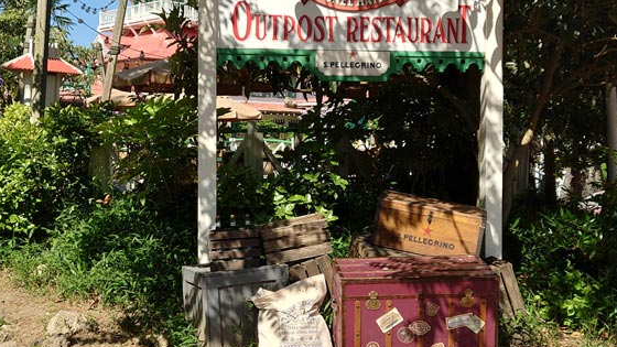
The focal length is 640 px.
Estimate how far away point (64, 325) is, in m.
5.867
